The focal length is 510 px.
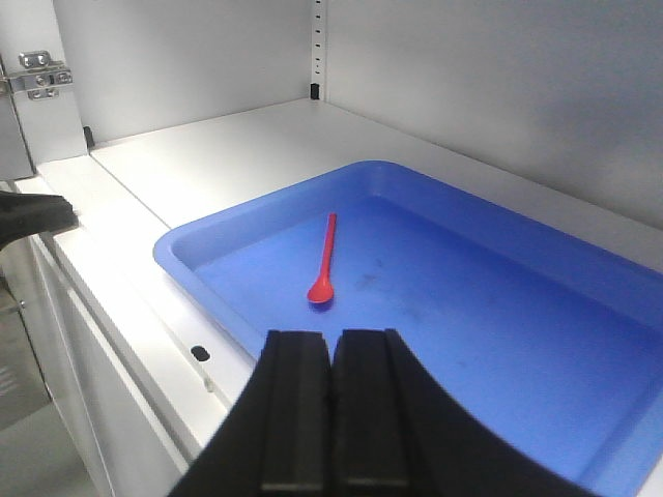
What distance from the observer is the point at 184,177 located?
553mm

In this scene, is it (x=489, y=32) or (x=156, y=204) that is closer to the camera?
(x=156, y=204)

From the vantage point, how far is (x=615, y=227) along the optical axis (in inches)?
19.16

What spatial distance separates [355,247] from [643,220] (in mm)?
290

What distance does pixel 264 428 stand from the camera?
0.081 metres

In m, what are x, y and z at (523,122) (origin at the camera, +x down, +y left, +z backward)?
(-0.120, -0.209, -0.562)

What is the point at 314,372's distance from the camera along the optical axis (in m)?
0.099

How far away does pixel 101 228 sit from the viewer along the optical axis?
46.1cm

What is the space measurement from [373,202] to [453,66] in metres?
0.219

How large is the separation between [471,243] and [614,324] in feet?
0.415

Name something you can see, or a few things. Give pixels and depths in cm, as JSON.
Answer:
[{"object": "red spoon", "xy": [323, 261], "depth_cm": 41.0}, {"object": "blue tray", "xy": [539, 393], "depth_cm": 30.7}]

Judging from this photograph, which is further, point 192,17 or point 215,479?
point 192,17

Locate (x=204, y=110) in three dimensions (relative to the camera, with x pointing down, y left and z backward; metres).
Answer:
(-0.170, 0.177, -0.710)

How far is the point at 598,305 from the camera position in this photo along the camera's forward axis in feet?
1.240

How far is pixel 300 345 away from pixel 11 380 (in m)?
1.305

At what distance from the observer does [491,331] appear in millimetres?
352

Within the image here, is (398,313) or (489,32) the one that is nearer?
(398,313)

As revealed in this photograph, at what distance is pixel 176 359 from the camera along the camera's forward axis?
332 millimetres
